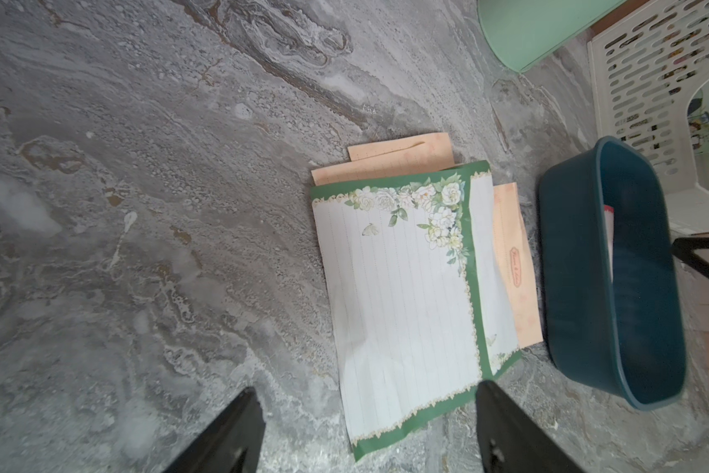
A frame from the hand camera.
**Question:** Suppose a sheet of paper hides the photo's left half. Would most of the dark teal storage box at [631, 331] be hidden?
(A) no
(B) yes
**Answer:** (A) no

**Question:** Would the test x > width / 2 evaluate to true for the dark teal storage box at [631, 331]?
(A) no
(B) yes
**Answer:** (B) yes

